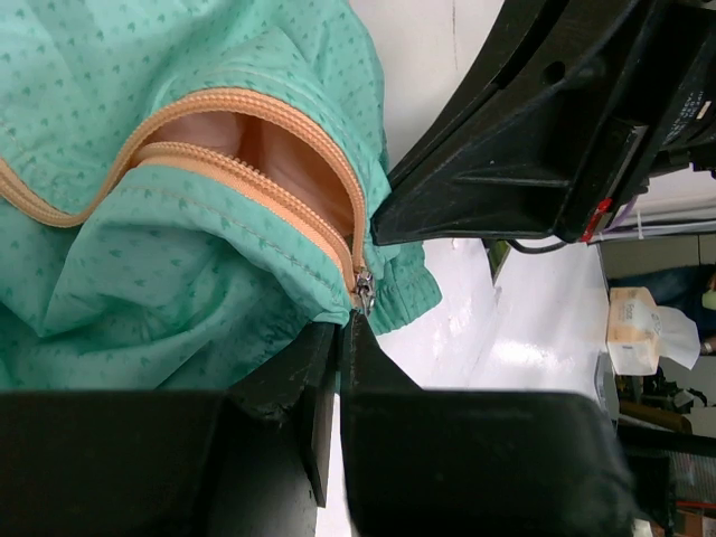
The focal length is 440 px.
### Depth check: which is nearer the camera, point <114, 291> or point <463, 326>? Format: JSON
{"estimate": "point <114, 291>"}

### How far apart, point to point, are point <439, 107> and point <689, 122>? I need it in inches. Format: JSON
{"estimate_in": 8.6}

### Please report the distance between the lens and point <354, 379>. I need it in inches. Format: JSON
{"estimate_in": 3.4}

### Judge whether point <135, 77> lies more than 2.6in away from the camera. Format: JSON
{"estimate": true}

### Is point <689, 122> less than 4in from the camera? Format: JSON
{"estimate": false}

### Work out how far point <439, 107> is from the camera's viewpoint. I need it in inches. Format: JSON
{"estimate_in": 14.4}

